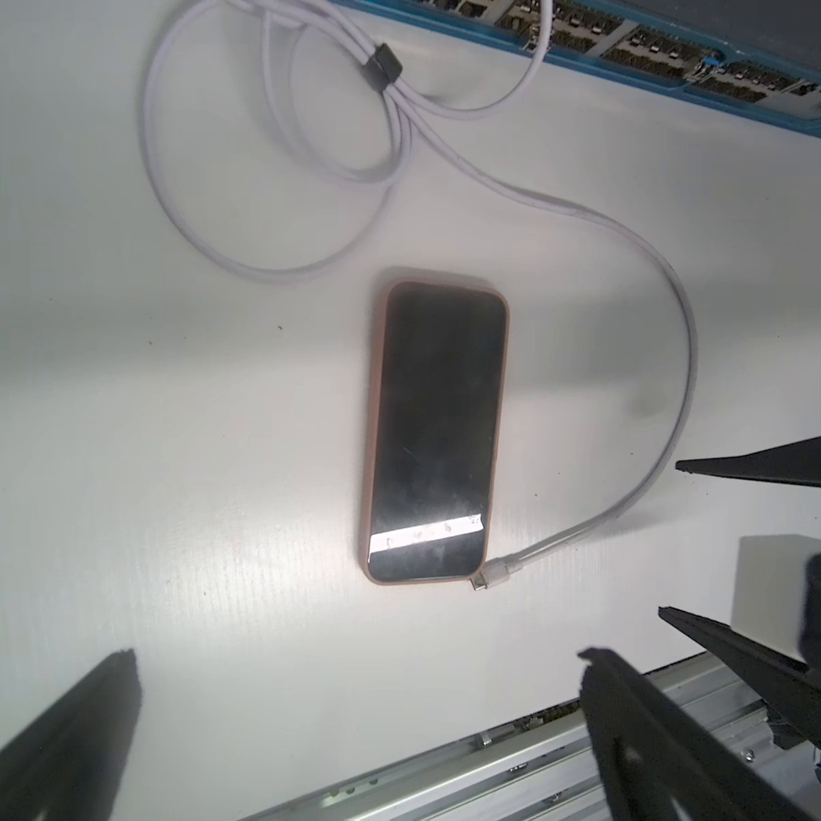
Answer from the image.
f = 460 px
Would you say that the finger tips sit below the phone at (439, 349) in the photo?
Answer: Yes.
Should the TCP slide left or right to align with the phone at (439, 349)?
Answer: Right.
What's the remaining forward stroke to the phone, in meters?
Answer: ~0.163 m.
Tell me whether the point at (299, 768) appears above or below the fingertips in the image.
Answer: Below.
